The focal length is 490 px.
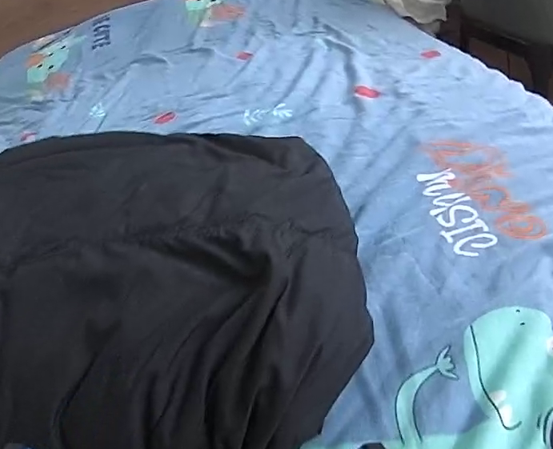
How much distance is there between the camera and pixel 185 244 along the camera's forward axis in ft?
1.082

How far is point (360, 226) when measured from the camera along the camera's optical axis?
0.503m

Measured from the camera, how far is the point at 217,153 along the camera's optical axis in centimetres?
43.8

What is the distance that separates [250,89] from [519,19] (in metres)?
0.843

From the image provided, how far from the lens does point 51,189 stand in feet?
1.284

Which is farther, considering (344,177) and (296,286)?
(344,177)

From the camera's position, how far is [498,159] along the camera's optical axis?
1.833ft

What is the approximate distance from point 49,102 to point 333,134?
0.923 m

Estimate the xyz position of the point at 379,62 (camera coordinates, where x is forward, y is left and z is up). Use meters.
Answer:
(0.906, -0.205, 0.316)

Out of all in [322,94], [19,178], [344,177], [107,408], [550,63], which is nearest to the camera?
[107,408]

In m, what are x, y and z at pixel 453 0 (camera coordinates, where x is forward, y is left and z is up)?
(1.444, -0.602, 0.755)

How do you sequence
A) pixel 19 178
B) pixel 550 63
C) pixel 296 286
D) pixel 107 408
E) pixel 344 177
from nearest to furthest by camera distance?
pixel 107 408 < pixel 296 286 < pixel 19 178 < pixel 344 177 < pixel 550 63

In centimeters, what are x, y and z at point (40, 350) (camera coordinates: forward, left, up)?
(27.5, 14.7, -7.6)

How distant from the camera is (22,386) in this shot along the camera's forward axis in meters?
0.263

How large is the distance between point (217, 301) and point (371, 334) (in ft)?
0.345

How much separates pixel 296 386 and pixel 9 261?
0.758ft

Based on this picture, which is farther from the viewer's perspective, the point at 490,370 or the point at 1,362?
the point at 490,370

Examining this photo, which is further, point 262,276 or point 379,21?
point 379,21

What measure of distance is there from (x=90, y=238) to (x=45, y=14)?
5.579 feet

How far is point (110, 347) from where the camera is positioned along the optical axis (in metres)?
0.274

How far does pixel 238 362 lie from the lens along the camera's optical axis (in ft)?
0.876

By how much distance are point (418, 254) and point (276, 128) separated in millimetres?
357

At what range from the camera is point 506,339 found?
35.3cm
